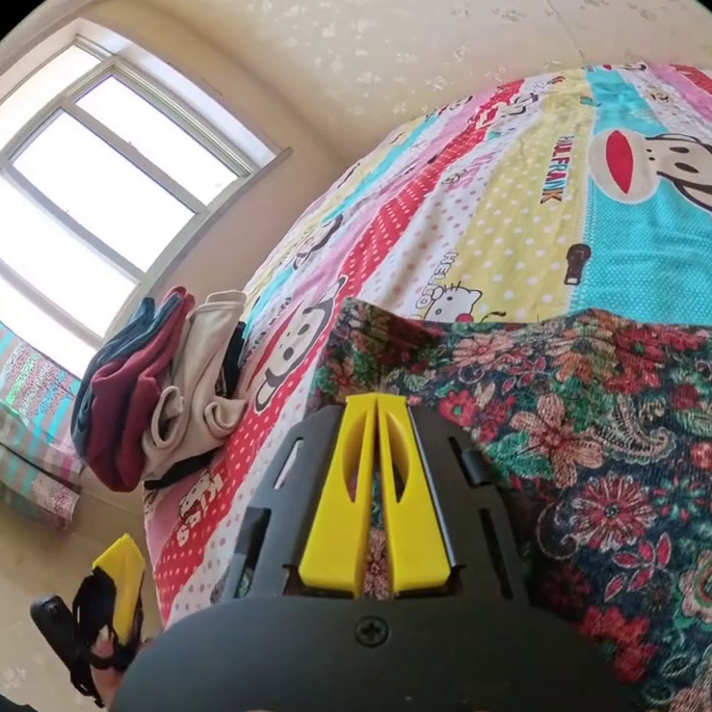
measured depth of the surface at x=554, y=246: 18.8 centimetres
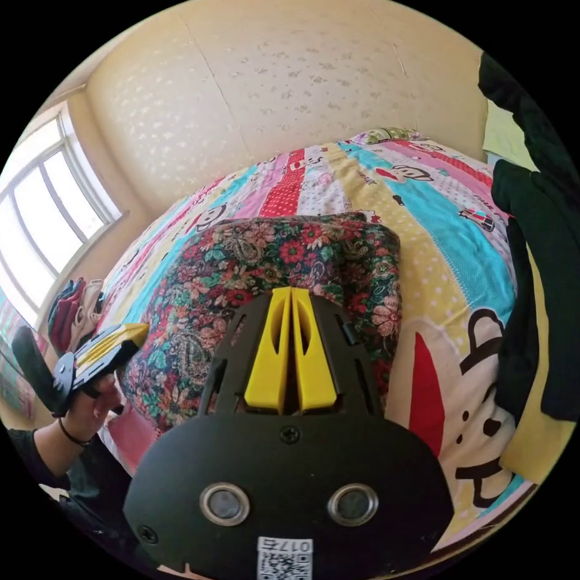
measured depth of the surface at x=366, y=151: 71.9 centimetres
